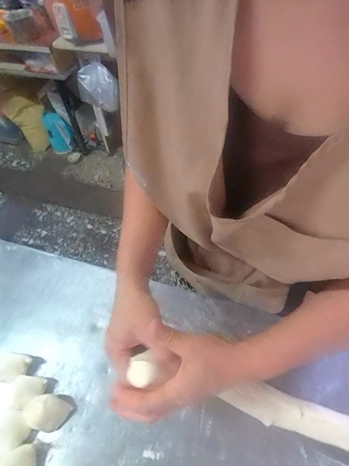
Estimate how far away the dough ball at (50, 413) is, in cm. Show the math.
Endpoints: (57, 396), (33, 429)
Actual size ≈ 6.1 cm
Size in the image = √((57 - 33)² + (429 - 396)²) = 41 px
Focal length ≈ 280 px
Depth = focal length × actual size / size in the image = 280 × 6.1 / 41 = 41.7 cm
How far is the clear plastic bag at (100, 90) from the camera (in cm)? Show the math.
Endpoints: (98, 61), (98, 107)
Actual size ≈ 24.1 cm
Size in the image = 107 - 61 = 46 px
Depth = focal length × actual size / size in the image = 280 × 24.1 / 46 = 146.7 cm
